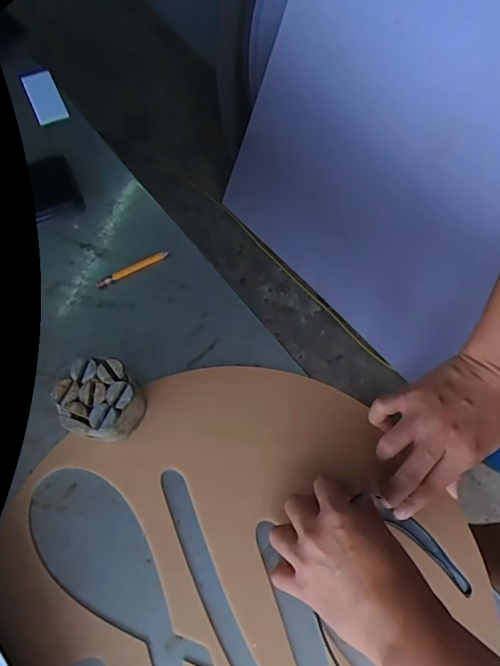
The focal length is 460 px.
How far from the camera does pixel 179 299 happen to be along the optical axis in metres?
0.514

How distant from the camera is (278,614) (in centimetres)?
40.1

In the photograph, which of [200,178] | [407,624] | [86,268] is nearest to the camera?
[407,624]

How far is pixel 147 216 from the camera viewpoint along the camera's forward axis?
1.802 feet

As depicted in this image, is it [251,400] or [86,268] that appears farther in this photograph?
[86,268]

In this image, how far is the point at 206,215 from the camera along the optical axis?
4.660 ft

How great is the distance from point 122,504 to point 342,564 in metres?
0.211

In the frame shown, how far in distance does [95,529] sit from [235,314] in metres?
0.251

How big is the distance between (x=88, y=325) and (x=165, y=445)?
0.515 feet

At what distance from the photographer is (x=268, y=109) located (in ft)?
4.035

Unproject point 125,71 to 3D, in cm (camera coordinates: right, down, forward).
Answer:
(-40.6, -85.4, 149.7)

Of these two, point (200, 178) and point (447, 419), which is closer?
point (447, 419)

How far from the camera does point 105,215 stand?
1.807 ft

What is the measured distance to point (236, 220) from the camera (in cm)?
142.1

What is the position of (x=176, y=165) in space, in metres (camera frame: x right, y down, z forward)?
(-0.233, -0.527, 1.443)

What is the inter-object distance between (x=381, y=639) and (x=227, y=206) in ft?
4.183

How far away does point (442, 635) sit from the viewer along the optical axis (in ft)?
0.937

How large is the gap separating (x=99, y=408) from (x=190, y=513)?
13.0 centimetres

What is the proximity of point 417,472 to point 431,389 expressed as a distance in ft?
0.241

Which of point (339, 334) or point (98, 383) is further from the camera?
point (339, 334)

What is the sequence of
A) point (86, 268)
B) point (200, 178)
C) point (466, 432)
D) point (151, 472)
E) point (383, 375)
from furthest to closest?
point (200, 178) → point (383, 375) → point (86, 268) → point (151, 472) → point (466, 432)

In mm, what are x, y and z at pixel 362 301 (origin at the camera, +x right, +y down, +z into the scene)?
(333, -94, 1354)

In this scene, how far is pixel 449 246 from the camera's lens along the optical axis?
118.5cm
